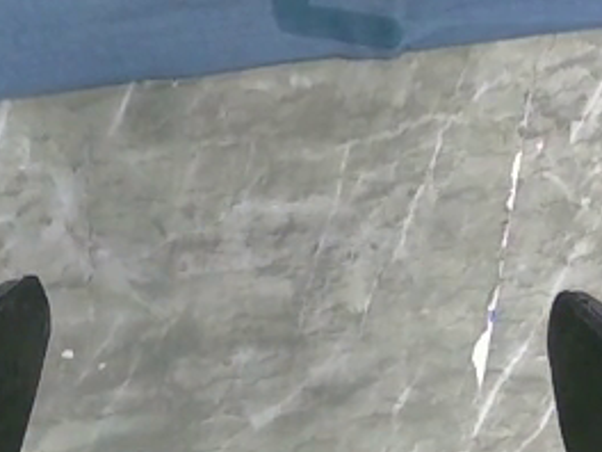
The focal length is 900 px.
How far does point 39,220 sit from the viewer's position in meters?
0.263

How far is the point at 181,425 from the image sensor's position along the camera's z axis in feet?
0.969

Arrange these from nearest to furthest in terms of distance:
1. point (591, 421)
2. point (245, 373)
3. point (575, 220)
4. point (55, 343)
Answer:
1. point (591, 421)
2. point (55, 343)
3. point (245, 373)
4. point (575, 220)

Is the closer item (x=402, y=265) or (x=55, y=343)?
(x=55, y=343)

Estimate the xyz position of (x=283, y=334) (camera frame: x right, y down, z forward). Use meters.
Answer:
(-0.006, 0.036, 0.300)

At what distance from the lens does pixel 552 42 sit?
308 millimetres

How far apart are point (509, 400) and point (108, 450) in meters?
0.150

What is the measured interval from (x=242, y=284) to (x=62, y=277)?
0.056m

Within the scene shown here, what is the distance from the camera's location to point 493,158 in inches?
12.24

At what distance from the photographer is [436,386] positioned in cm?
32.7

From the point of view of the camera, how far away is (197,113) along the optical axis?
27.0 centimetres

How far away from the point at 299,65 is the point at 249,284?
7.2cm

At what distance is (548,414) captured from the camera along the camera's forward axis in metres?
0.349

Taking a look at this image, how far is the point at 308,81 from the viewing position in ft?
0.920

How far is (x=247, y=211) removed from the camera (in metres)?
0.284

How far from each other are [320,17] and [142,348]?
117 mm

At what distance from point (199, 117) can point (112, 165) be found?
0.097ft

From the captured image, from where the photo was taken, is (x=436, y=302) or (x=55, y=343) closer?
(x=55, y=343)

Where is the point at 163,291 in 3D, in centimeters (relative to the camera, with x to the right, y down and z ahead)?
(-4.3, 2.0, 28.1)

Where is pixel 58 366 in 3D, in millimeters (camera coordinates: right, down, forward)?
(-74, 43, 276)

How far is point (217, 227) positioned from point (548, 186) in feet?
0.405

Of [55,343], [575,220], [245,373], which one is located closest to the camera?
[55,343]
